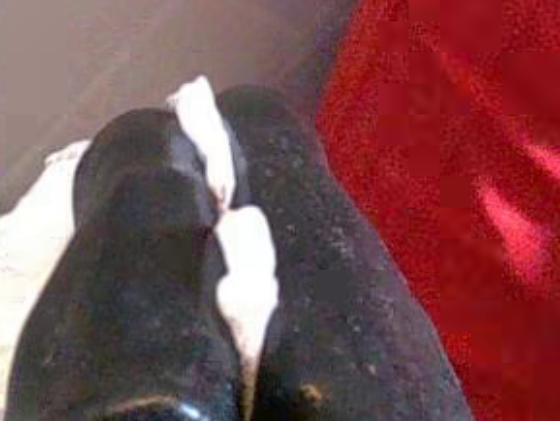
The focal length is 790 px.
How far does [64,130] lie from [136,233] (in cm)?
36.0

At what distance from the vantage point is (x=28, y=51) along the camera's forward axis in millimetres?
350

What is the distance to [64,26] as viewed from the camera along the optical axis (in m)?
0.35

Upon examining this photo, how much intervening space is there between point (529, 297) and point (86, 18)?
26.2cm

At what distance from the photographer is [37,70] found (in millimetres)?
361

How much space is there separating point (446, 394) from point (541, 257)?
0.35 meters

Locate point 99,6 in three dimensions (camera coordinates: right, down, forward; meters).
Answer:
(-0.083, -0.093, 0.348)

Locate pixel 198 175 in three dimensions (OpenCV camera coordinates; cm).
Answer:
(-0.8, -0.3, 7.2)

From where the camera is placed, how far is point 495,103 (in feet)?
1.04

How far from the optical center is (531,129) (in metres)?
0.32

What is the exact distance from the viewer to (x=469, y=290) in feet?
1.35

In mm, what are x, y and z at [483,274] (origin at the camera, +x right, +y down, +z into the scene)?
(98, 30, 401)

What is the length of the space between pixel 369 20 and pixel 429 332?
0.30 metres

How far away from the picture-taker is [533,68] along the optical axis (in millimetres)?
296

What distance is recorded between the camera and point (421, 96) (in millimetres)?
337

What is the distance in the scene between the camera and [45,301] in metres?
0.06
